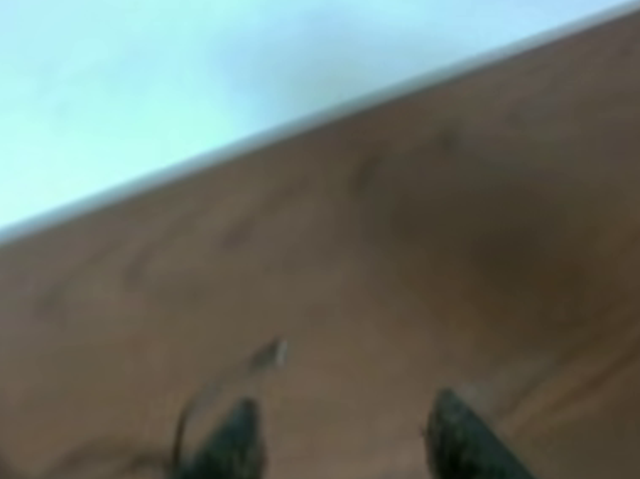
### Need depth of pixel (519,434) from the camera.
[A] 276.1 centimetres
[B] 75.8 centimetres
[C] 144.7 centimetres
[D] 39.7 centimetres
D

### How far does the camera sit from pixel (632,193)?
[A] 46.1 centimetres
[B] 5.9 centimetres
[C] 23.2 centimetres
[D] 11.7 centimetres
A

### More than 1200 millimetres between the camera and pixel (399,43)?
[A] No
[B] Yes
A

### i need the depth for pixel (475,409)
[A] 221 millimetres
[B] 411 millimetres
B

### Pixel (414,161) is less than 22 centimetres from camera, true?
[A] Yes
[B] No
B

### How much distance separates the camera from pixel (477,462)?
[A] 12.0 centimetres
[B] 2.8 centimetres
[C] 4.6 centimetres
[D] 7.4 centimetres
D

